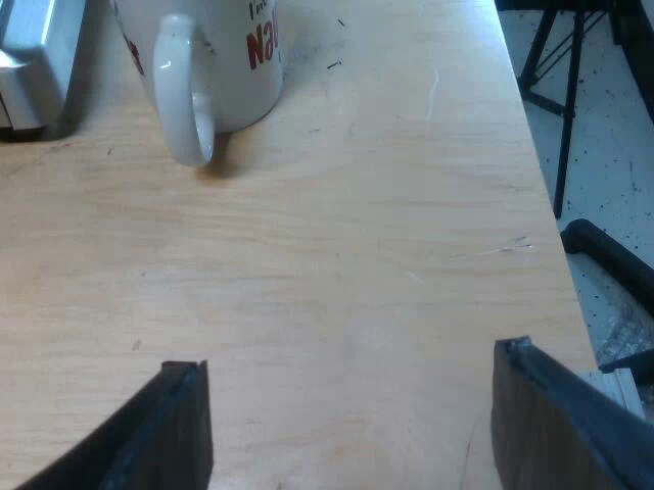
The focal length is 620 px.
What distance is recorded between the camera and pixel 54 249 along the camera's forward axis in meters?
0.321

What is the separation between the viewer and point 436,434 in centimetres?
27.8

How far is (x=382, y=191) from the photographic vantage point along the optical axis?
342 mm

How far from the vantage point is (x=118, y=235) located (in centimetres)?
32.6

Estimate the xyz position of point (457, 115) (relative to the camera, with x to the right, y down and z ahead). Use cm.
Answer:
(7.1, -8.3, 36.9)

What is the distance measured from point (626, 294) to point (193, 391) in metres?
1.163

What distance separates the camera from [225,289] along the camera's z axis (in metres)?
0.312

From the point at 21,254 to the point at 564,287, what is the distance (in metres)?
0.274

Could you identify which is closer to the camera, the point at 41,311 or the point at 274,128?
the point at 41,311

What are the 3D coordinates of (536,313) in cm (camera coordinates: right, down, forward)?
(9.8, 2.8, 30.7)

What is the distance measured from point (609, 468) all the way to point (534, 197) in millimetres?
282

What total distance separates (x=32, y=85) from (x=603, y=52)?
1.405 meters

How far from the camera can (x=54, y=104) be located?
33.9 cm

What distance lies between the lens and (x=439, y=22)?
0.407 metres

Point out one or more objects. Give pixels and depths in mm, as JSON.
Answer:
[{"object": "machine", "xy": [36, 61], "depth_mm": 320}, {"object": "white mug", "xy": [230, 61], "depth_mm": 314}, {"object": "speckled floor", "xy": [603, 123], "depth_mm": 1340}]

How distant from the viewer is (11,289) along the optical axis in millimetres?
310

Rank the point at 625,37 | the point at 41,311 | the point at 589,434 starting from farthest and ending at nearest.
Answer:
the point at 625,37 > the point at 41,311 > the point at 589,434

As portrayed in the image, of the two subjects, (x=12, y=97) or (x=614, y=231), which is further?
(x=614, y=231)
